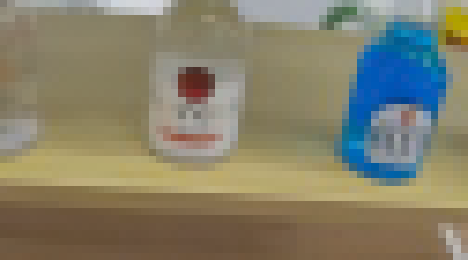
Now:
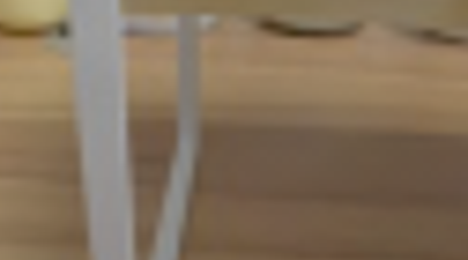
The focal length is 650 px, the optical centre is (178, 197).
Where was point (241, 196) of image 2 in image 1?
out of view
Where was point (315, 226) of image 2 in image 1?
out of view
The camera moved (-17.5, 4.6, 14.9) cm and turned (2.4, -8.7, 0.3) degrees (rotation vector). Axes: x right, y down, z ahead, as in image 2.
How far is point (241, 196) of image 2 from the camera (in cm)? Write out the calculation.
Match in image 1: out of view, so can't triangulate
Depth ≈ 34.2 cm
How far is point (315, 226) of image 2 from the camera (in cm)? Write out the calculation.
Match in image 1: out of view, so can't triangulate
Depth ≈ 31.9 cm
